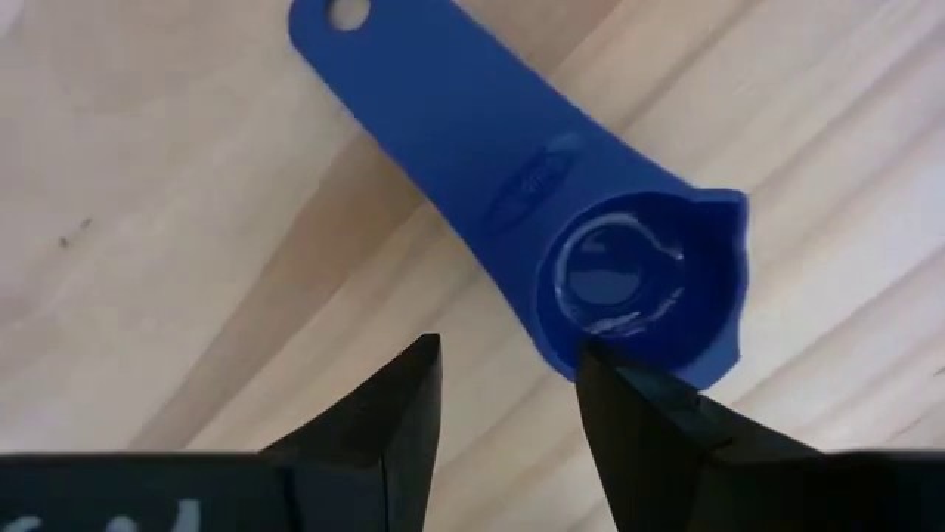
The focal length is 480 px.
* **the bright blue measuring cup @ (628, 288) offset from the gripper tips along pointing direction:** 1.0 cm.
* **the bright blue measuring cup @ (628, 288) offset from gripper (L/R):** 2.8 cm right.
